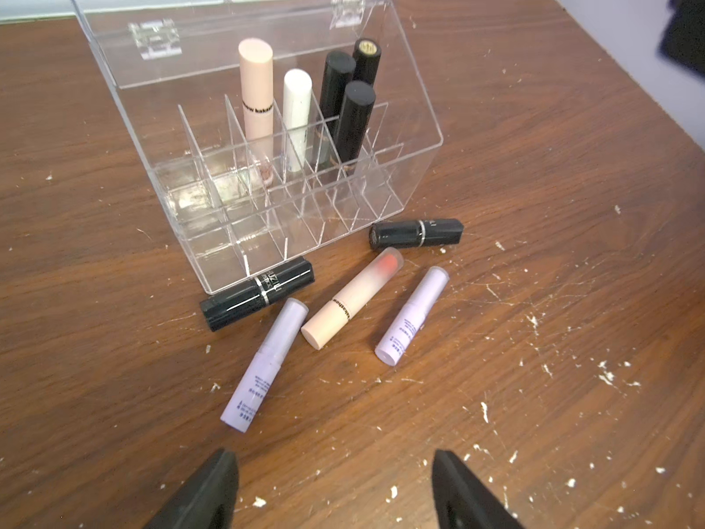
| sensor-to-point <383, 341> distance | 20.4 cm |
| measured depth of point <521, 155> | 36.0 cm |
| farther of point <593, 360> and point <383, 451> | Point <593, 360> |
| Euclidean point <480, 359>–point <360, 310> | 9.9 cm |
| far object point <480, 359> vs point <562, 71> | Point <562, 71> |
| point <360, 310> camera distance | 22.6 cm |
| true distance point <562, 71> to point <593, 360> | 40.7 cm |
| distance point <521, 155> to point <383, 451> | 33.3 cm |
